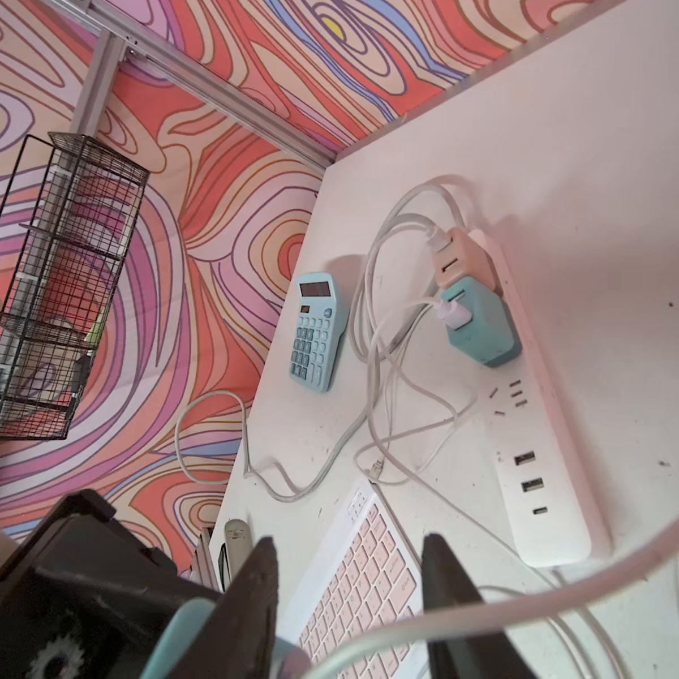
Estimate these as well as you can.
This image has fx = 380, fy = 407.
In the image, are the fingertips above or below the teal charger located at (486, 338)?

below

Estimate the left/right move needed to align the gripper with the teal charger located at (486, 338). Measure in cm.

7.9 centimeters right

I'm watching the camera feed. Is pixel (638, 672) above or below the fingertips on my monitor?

below

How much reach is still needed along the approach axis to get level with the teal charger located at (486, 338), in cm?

14.5 centimeters

